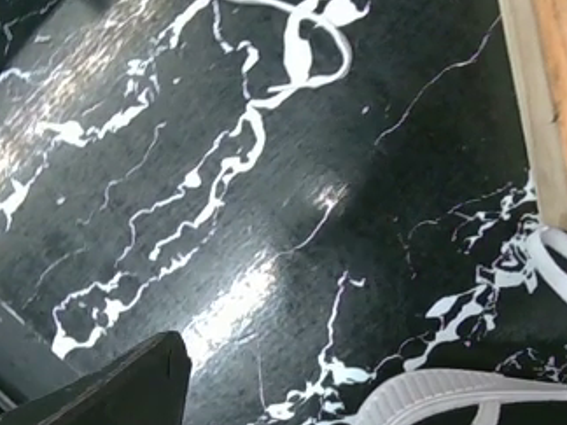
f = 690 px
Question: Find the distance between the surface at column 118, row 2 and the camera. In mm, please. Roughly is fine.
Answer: Approximately 314 mm

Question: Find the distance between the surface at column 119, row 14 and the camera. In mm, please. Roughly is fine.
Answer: Approximately 315 mm

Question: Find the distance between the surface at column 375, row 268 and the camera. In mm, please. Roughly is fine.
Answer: Approximately 307 mm

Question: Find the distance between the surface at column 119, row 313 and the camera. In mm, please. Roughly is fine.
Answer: Approximately 321 mm

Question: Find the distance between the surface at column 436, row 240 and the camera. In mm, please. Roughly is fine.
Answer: Approximately 304 mm

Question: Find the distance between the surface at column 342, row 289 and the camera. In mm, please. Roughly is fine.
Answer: Approximately 310 mm

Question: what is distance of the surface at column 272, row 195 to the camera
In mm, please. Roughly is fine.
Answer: Approximately 311 mm

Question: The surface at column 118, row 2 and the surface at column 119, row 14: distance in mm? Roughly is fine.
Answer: Approximately 5 mm

